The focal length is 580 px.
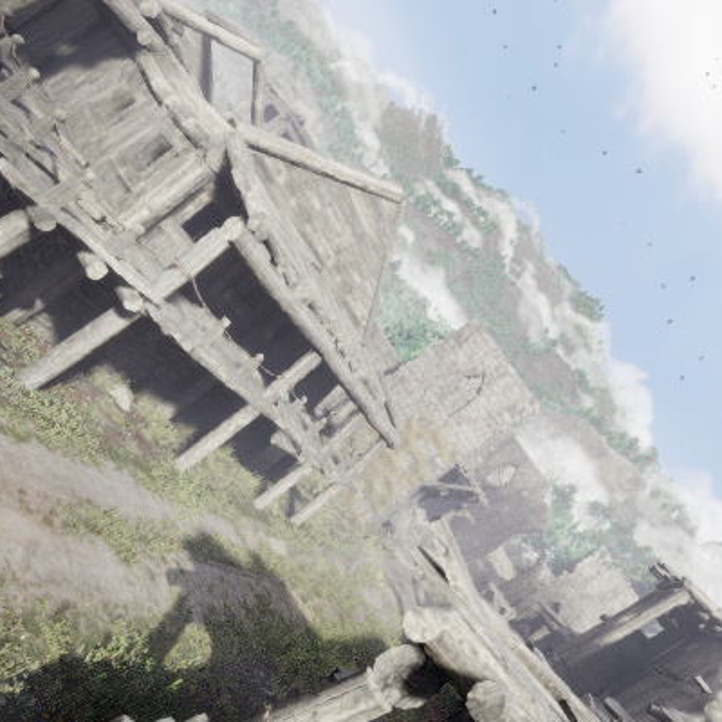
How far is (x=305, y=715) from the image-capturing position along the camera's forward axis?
477 cm

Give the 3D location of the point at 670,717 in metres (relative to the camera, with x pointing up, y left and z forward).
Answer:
(-7.05, -6.14, 10.16)

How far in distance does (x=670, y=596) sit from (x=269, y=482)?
15.3 metres

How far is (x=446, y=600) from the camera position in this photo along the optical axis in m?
5.47

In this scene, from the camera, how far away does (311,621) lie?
15.5 metres

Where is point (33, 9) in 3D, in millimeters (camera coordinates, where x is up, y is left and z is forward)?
(9703, 9197, 18753)

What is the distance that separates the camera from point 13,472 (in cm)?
879

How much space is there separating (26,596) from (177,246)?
8391 mm

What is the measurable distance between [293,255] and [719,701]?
50.2 ft

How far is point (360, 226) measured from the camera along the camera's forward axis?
1662cm

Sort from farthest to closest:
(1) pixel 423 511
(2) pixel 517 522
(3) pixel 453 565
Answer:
(2) pixel 517 522
(1) pixel 423 511
(3) pixel 453 565

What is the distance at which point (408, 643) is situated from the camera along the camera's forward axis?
198 inches

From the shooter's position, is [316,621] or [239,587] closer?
[239,587]

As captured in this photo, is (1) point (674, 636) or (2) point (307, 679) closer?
(2) point (307, 679)

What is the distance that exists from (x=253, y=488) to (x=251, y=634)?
763cm

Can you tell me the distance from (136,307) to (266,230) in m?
2.95

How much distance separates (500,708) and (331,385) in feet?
53.8

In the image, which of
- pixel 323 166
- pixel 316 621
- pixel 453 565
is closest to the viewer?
pixel 453 565

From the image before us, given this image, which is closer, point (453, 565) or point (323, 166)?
point (453, 565)

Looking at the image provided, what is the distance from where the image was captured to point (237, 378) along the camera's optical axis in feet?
45.2

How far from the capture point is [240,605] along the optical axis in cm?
1232

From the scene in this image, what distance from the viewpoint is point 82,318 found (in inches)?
531

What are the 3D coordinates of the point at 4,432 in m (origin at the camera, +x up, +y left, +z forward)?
(-1.18, 5.49, 9.23)
